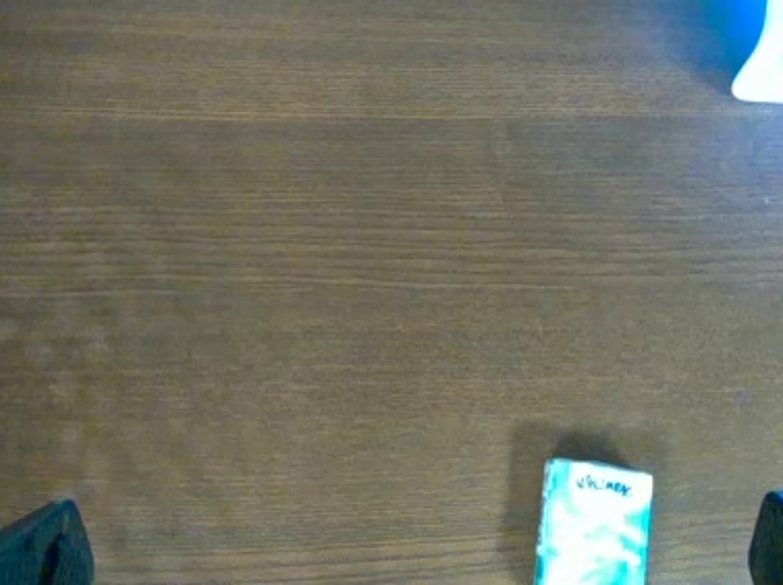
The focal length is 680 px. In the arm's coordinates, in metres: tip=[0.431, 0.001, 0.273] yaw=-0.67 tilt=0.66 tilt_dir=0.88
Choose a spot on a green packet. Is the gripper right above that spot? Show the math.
Green packet: pixel (592, 546)
Where the gripper would land: (416, 462)
Error right in the image ~ 0.089 m
Error up in the image ~ -0.040 m
Image right, in the arm's axes = (cos(yaw), sin(yaw)) = (cos(-0.67), sin(-0.67)) = (0.784, -0.621)
Image up, in the arm's axes = (-sin(yaw), cos(yaw)) = (0.621, 0.784)
Move = error right * image right + error up * image up = 0.089 * (0.784, -0.621) + (-0.040) * (0.621, 0.784) = (0.045, -0.087) m
New position = tip + move = (0.431, 0.001) + (0.045, -0.087) = (0.476, -0.086) m
Distance to move = sqrt(0.045**2 + (-0.087)**2) = 0.098 m
Lined up (within 0.02 m)? 0.098 >= 0.02, so no
